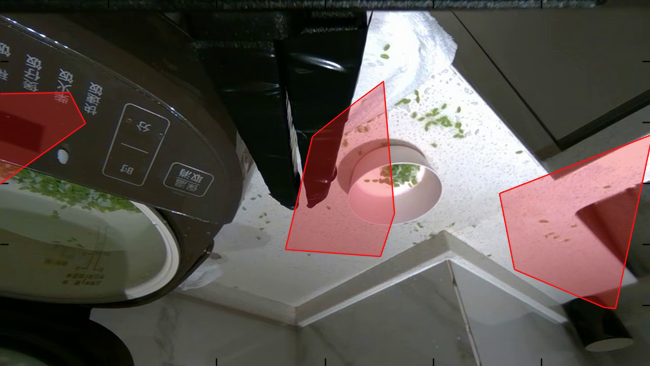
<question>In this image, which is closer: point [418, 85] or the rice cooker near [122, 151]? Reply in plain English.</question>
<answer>I'd say the rice cooker near [122, 151].</answer>
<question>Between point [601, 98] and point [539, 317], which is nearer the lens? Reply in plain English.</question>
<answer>It's point [601, 98].</answer>
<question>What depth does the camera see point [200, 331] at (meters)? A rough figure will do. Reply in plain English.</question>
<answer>Approximately 0.61 m.</answer>
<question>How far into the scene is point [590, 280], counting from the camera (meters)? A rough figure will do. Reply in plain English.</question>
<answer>I'd estimate 0.68 m.</answer>
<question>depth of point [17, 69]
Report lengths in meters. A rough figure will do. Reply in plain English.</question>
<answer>Roughly 0.13 m.</answer>
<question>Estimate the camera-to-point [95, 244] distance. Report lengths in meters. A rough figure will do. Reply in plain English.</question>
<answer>I'd estimate 0.36 m.</answer>
